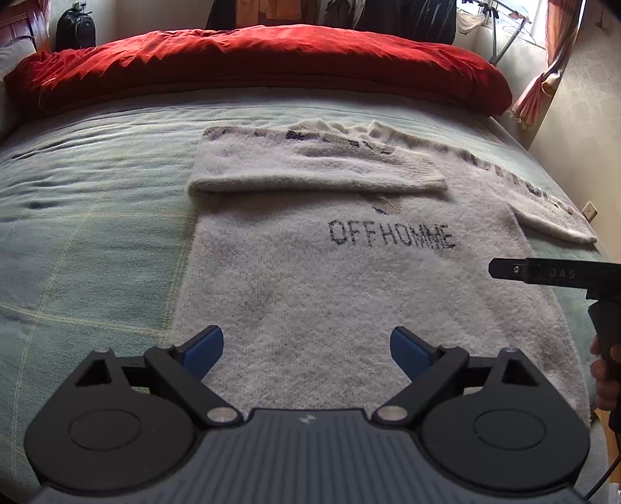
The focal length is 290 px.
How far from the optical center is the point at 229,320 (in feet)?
0.73

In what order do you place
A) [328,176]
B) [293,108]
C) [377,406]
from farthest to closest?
[293,108] > [328,176] > [377,406]

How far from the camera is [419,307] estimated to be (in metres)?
0.25

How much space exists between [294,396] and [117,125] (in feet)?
2.02

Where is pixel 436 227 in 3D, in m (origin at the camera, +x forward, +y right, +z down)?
(0.322, 0.155, -0.041)

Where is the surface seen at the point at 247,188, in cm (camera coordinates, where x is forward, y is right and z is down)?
(31.2, -6.8, -8.2)

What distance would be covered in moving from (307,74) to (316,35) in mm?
220

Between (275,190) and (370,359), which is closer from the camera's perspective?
(370,359)

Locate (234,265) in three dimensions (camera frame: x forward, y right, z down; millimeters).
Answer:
(256, -67, 3)

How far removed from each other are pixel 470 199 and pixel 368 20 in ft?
4.49

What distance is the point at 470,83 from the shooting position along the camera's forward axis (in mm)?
692

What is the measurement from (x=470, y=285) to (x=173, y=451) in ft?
1.01

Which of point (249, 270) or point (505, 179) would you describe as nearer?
point (249, 270)

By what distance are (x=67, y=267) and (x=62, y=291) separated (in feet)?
0.11

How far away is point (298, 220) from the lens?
30.0 centimetres

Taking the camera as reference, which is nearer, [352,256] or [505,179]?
[352,256]

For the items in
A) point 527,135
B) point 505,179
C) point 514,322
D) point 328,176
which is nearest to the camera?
point 514,322

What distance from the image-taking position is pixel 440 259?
0.29 m

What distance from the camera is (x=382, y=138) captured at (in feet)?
1.50

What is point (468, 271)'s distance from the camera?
11.31 inches

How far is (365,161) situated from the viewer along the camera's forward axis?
0.39 metres

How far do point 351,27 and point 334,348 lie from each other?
186.1 cm

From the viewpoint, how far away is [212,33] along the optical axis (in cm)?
75.7
